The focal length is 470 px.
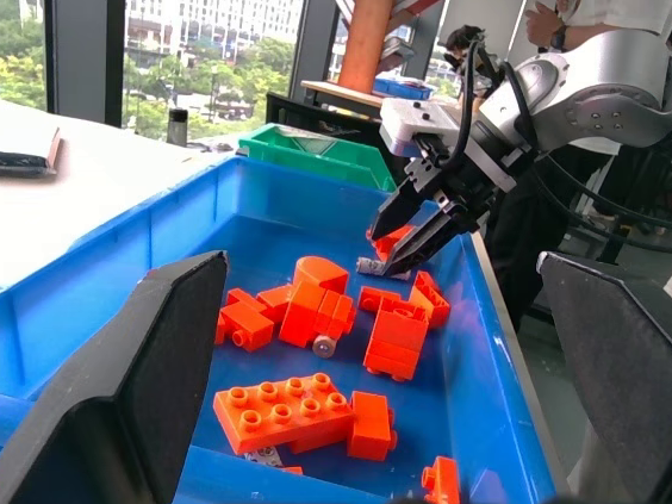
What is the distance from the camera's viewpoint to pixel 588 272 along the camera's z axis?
0.284 ft

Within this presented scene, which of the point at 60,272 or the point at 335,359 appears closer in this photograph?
the point at 60,272

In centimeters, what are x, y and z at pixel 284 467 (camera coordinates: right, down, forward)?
(-2.3, 9.8, 21.7)

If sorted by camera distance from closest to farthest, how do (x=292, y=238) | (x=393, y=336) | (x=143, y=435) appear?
1. (x=143, y=435)
2. (x=393, y=336)
3. (x=292, y=238)

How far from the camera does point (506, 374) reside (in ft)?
0.733

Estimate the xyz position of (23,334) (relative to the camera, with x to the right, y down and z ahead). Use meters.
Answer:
(-0.139, 0.037, 0.213)

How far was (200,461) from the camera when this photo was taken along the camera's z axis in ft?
0.494

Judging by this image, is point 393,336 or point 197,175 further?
point 197,175

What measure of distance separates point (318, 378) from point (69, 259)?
0.456 ft

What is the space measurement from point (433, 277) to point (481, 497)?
9.23 inches

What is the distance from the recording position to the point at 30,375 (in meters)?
0.221

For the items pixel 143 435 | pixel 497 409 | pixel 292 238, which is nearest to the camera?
pixel 143 435

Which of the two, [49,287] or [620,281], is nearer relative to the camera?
[620,281]

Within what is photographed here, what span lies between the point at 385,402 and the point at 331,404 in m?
0.034

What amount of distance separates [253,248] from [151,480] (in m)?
0.358

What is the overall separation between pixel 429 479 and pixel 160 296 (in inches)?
7.18

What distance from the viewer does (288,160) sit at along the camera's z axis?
1.588 ft

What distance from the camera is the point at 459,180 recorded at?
331 millimetres

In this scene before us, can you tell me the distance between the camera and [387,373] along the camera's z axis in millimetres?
298

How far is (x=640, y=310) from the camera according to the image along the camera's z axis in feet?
0.233

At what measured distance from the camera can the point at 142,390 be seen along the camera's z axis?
0.064 meters

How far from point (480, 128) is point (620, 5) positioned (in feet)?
3.516

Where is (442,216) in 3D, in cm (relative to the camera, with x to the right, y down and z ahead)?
(7.9, -2.6, 34.8)
